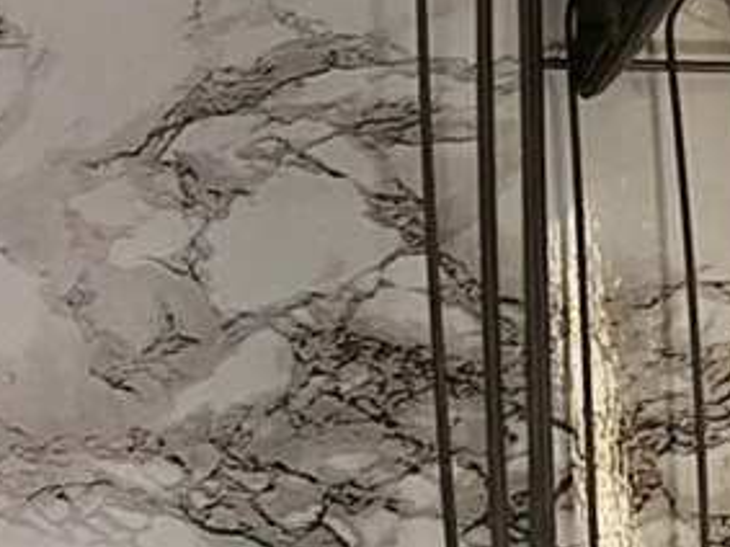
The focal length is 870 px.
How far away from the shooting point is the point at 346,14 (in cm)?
26.9

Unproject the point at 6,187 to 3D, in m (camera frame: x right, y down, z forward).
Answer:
(-0.120, -0.025, 0.274)

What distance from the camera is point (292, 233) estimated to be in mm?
260

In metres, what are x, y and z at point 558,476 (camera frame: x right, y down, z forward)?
(0.053, 0.059, 0.241)

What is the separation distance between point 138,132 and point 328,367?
9.6 centimetres

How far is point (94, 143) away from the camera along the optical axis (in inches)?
10.73

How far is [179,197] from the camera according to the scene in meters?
0.27

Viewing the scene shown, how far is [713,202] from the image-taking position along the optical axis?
0.25 meters

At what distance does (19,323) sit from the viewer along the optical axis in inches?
10.50

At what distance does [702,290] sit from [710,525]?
70 mm

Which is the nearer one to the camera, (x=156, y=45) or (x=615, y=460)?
(x=615, y=460)

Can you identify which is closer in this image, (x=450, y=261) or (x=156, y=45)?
(x=450, y=261)

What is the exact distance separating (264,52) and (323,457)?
12.5cm

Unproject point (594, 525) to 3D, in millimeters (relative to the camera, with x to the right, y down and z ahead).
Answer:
(63, 73, 238)

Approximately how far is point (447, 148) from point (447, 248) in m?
0.03

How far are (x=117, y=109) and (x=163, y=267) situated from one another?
54 mm

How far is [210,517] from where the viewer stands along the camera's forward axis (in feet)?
0.82

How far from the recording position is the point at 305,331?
0.26 meters

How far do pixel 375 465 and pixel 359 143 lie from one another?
95mm

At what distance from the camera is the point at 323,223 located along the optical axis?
260 mm
